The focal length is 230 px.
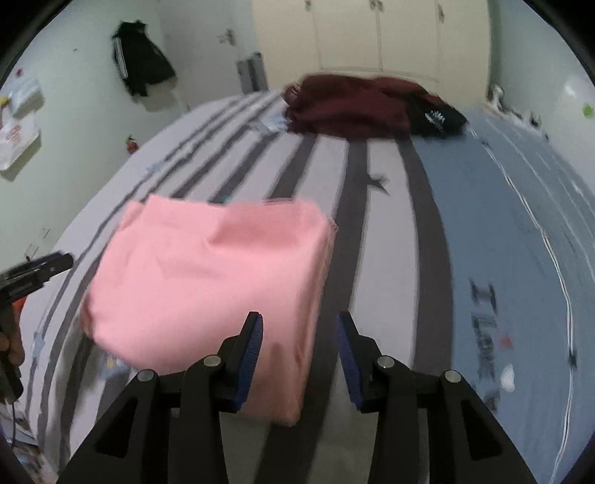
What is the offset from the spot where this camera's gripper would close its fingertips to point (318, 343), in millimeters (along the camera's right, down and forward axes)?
(17, 44, 74)

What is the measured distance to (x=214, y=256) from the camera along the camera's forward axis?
0.817ft

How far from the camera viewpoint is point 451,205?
29.2 cm

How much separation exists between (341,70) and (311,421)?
1.807 m

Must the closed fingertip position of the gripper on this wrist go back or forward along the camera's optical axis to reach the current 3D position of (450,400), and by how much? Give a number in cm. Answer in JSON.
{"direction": "back", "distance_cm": 7.8}

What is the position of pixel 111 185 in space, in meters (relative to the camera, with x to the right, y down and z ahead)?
(-0.619, -0.236, 0.541)

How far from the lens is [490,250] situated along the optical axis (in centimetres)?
23.5

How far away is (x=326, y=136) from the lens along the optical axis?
46.3 centimetres

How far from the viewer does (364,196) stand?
0.318 metres

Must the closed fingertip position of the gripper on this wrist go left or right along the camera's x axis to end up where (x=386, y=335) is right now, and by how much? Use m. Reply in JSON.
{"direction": "right", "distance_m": 0.082}

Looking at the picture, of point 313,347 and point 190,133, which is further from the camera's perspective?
point 190,133

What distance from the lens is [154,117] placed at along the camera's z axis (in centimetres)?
178.0

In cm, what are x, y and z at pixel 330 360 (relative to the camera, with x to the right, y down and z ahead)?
(2.8, 9.4, 19.1)

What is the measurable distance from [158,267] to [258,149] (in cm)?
34.0

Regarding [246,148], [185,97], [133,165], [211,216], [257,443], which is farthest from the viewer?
[185,97]

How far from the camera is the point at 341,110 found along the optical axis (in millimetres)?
447

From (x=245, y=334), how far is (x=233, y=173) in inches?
14.93

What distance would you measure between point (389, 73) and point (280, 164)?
1.475 m

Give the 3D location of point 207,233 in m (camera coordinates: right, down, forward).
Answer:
(-0.114, -0.029, 0.271)

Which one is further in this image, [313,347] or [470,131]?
[470,131]

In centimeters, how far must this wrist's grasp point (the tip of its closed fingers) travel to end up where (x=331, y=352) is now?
8.9

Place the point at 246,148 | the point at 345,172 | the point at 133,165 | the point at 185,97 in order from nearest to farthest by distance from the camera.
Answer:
1. the point at 345,172
2. the point at 246,148
3. the point at 133,165
4. the point at 185,97

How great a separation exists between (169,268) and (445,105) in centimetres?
72.5

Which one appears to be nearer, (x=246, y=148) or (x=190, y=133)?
(x=246, y=148)

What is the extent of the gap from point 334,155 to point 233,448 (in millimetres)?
462

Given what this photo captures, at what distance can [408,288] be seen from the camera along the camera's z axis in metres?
0.223

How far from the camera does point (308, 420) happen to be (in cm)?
16.0
